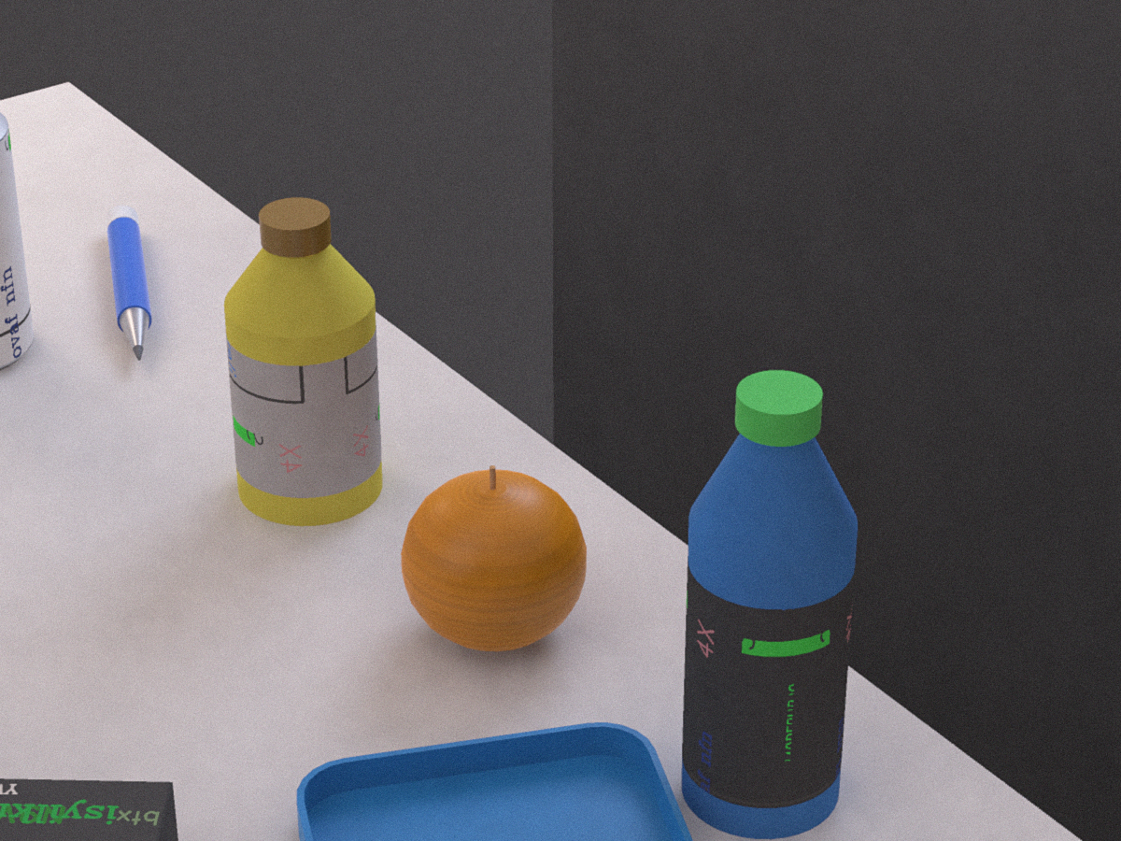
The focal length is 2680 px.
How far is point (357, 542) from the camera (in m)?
1.171
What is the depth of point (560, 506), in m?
1.086
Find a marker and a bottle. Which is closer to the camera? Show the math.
Marker: pixel (129, 276), depth: about 134.2 cm
Bottle: pixel (768, 620), depth: about 95.1 cm
Compare the depths: 95.1 < 134.2
Answer: bottle
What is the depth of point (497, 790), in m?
1.024
